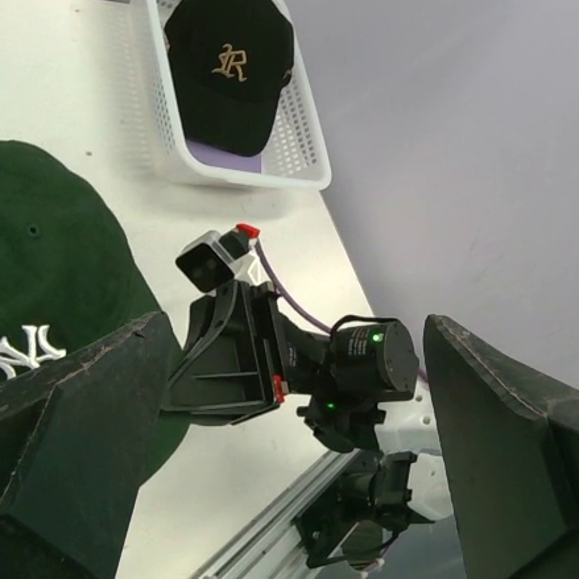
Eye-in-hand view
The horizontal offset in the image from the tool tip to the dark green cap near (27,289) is 15.9 cm to the left.
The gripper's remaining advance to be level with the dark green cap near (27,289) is 9.2 cm.
